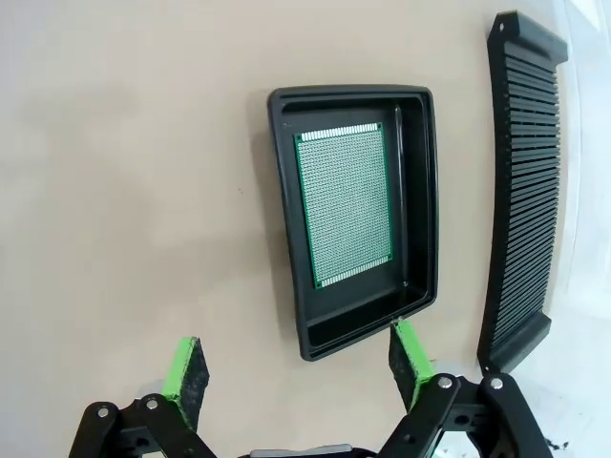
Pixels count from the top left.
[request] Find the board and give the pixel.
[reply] (344,205)
